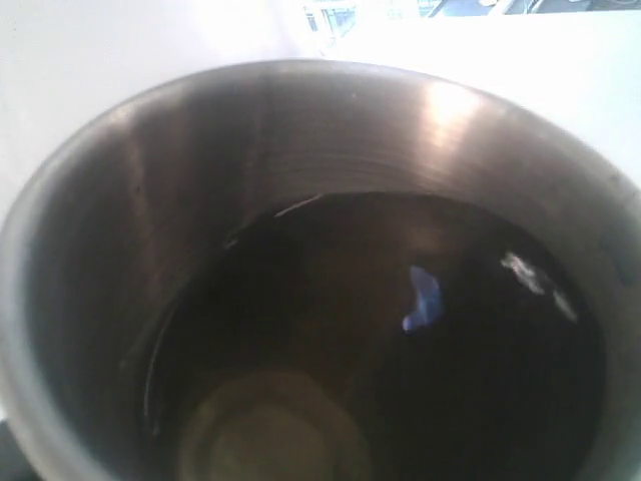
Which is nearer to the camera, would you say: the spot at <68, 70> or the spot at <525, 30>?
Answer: The spot at <68, 70>, by the look of it.
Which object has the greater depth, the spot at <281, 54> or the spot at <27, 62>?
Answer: The spot at <281, 54> sits farther back.
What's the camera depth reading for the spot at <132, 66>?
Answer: Around 0.511 m.
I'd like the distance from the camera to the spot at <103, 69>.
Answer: Roughly 0.488 m from the viewpoint.
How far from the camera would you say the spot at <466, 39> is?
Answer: Roughly 0.665 m from the viewpoint.
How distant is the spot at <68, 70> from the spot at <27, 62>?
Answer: roughly 0.036 m
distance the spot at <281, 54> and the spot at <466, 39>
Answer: Just about 0.250 m.
